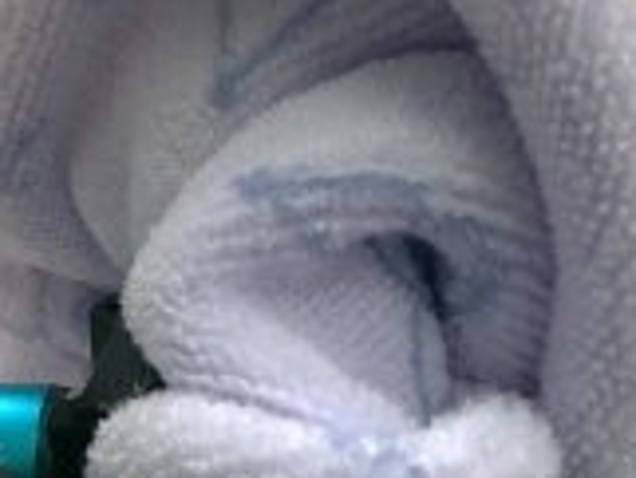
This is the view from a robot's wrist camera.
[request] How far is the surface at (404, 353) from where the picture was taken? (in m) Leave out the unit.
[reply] 0.067
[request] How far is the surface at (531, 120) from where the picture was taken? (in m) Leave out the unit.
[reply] 0.065
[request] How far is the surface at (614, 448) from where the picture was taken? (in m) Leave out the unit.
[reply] 0.068
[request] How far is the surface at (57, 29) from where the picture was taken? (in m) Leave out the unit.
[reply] 0.076
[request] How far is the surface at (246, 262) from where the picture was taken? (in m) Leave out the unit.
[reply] 0.066
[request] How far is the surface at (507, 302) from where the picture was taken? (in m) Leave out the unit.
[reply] 0.068
